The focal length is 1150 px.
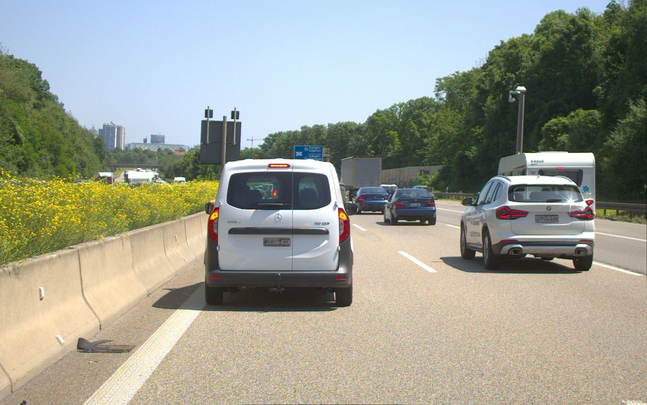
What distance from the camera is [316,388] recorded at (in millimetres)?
8594

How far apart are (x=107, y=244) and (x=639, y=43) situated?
231ft

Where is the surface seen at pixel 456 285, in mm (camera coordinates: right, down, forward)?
(2029, 1292, 17294)

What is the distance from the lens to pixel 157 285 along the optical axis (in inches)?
606

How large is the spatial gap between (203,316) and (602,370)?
16.4 ft

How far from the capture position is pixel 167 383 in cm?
876

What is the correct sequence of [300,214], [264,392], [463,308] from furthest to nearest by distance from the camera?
[463,308] → [300,214] → [264,392]

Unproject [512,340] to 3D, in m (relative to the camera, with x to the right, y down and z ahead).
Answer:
(1.85, 1.37, 11.22)

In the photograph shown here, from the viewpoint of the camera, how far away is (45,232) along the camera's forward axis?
10594 mm

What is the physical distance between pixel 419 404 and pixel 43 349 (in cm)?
307

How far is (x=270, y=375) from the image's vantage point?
9058 millimetres

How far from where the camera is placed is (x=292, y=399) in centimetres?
810

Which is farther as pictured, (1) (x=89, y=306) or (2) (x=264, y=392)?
(1) (x=89, y=306)

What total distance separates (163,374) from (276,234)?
411 centimetres

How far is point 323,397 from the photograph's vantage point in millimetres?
8179

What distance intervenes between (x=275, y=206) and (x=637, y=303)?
5064mm

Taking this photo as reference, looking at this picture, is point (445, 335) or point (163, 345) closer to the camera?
point (163, 345)

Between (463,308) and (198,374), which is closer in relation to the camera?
(198,374)

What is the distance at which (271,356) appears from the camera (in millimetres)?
10061

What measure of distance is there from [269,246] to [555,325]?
3.31 meters

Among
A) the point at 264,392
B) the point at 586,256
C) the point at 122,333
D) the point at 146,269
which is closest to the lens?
the point at 264,392

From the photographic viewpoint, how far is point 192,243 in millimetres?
21338

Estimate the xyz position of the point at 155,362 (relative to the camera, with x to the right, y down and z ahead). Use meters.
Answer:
(-1.39, 1.36, 9.66)
